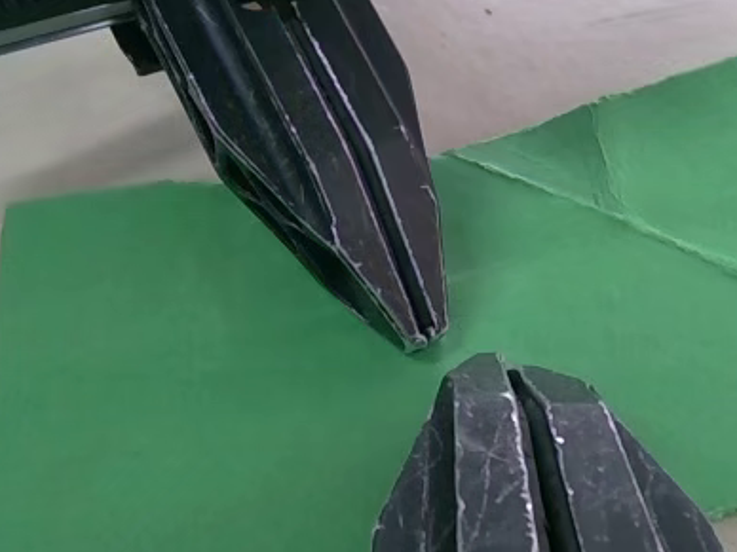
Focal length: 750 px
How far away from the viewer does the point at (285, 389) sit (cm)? 11.7 centimetres.
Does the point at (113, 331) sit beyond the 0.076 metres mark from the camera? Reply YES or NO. YES.
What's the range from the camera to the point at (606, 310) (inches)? 4.6 inches.
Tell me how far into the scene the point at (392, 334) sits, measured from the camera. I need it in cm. 11.0 centimetres.
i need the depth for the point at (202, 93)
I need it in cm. 10.9 centimetres.
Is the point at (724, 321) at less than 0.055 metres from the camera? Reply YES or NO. NO.
